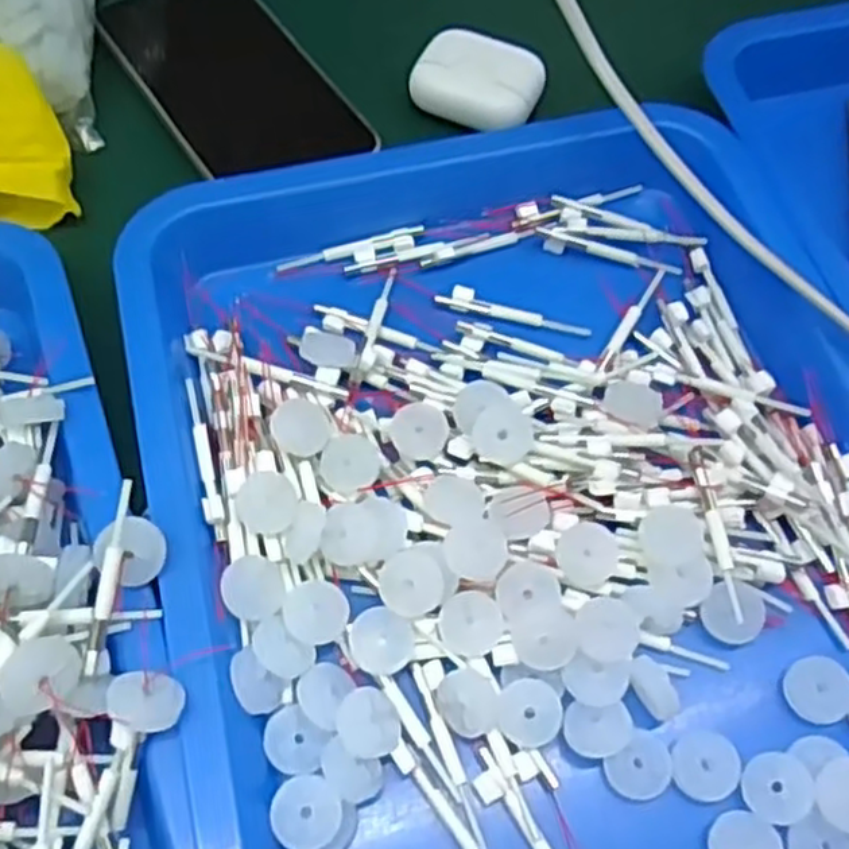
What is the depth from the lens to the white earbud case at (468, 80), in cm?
41.5
